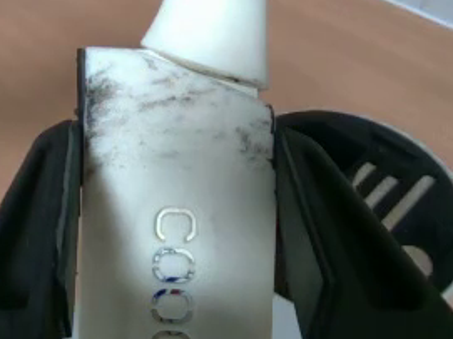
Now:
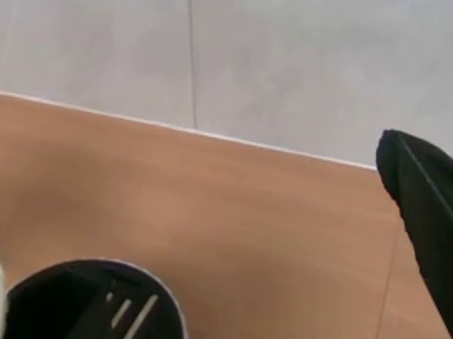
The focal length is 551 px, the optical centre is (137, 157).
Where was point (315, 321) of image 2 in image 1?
out of view
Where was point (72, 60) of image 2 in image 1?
out of view
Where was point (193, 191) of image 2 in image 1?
[410, 75]
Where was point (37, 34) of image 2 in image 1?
out of view
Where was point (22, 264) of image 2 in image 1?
hidden
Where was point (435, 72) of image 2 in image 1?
out of view
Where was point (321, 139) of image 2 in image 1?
out of view
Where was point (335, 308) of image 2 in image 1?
out of view
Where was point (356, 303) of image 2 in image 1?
out of view
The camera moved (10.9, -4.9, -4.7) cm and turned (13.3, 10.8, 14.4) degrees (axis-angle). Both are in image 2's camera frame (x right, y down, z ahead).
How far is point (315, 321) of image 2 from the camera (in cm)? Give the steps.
Same point in image 1: out of view, so can't triangulate
Depth by eye ≈ 61.0 cm
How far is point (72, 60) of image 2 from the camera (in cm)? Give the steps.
Same point in image 1: out of view, so can't triangulate
Depth by eye ≈ 86.2 cm
